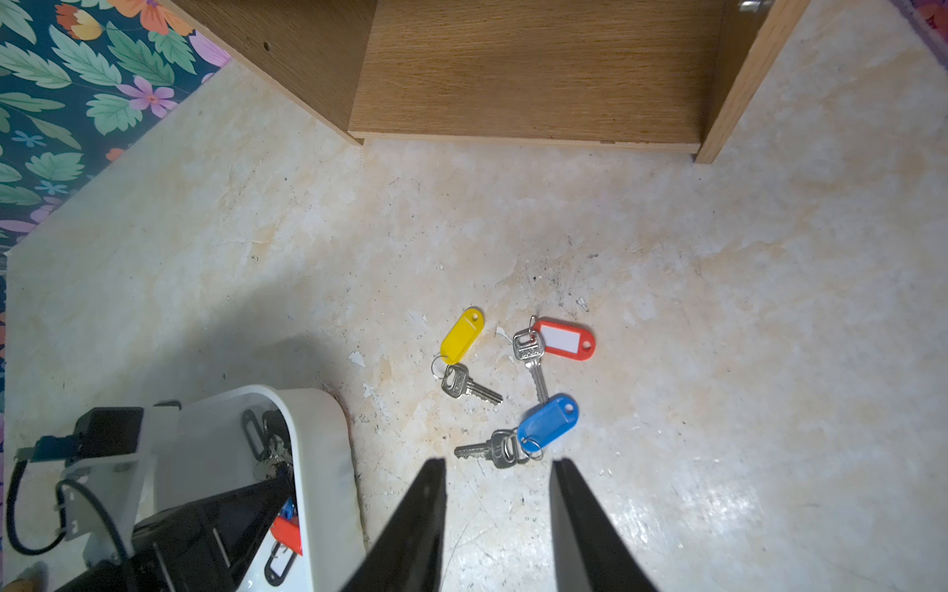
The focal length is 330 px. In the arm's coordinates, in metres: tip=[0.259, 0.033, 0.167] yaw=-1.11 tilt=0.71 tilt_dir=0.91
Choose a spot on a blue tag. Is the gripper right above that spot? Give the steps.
Blue tag: at (551, 422)
Going straight down, the gripper lands at: (562, 400)
Offset right in the picture ≈ -0.008 m
Offset up in the picture ≈ -0.015 m
Picture right, in the arm's axes = (cos(yaw), sin(yaw)) = (cos(-1.11), sin(-1.11)) = (0.445, -0.896)
Picture up, in the arm's axes = (-sin(yaw), cos(yaw)) = (0.896, 0.445)
Move = offset right × picture right + offset up × picture up = -0.008 × (0.445, -0.896) + (-0.015) × (0.896, 0.445) = (-0.017, 0.000) m
Goal = tip + move = (0.259, 0.033) + (-0.017, 0.000) = (0.242, 0.033) m
Length of the move = √((-0.017)² + 0.000²) = 0.017 m
Lined up (within 0.02 m)? 0.017 < 0.02, so yes
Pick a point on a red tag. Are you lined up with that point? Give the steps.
Red tag: at (571, 342)
Going straight down, the gripper lands at: (562, 400)
Offset right in the picture ≈ 0.008 m
Offset up in the picture ≈ 0.038 m
Picture right, in the arm's axes = (cos(yaw), sin(yaw)) = (cos(-1.11), sin(-1.11)) = (0.445, -0.896)
Picture up, in the arm's axes = (-sin(yaw), cos(yaw)) = (0.896, 0.445)
Move = offset right × picture right + offset up × picture up = 0.008 × (0.445, -0.896) + 0.038 × (0.896, 0.445) = (0.038, 0.010) m
Goal = tip + move = (0.259, 0.033) + (0.038, 0.010) = (0.297, 0.043) m
Length of the move = √(0.038² + 0.010²) = 0.039 m
Lined up (within 0.02 m)? 0.039 ≥ 0.02, so no
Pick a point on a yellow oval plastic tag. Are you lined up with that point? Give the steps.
Yellow oval plastic tag: at (469, 325)
Going straight down, the gripper lands at: (562, 400)
Offset right in the picture ≈ -0.073 m
Offset up in the picture ≈ 0.052 m
Picture right, in the arm's axes = (cos(yaw), sin(yaw)) = (cos(-1.11), sin(-1.11)) = (0.445, -0.896)
Picture up, in the arm's axes = (-sin(yaw), cos(yaw)) = (0.896, 0.445)
Move = offset right × picture right + offset up × picture up = -0.073 × (0.445, -0.896) + 0.052 × (0.896, 0.445) = (0.014, 0.089) m
Goal = tip + move = (0.259, 0.033) + (0.014, 0.089) = (0.273, 0.122) m
Length of the move = √(0.014² + 0.089²) = 0.090 m
Lined up (within 0.02 m)? 0.090 ≥ 0.02, so no
